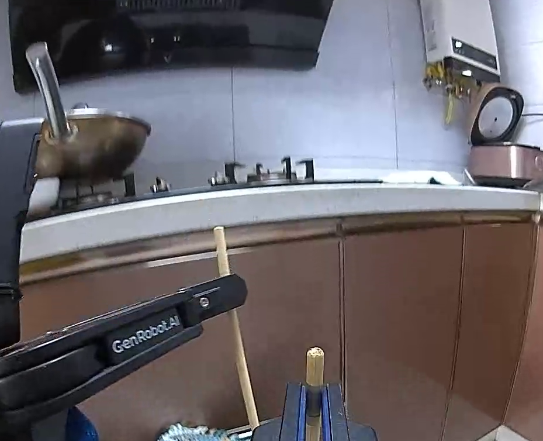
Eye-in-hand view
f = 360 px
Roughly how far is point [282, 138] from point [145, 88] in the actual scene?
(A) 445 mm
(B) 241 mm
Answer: (A) 445 mm
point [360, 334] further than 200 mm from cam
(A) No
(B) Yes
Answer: (B) Yes
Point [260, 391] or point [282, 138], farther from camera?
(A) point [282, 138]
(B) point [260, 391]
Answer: (A) point [282, 138]
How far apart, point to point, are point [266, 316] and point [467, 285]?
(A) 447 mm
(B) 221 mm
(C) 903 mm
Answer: (A) 447 mm
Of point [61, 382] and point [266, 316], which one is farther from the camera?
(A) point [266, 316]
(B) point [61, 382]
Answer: (A) point [266, 316]
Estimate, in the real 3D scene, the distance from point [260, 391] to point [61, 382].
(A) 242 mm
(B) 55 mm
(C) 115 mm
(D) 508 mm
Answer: (D) 508 mm
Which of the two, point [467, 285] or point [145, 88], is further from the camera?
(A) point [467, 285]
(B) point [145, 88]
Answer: (B) point [145, 88]
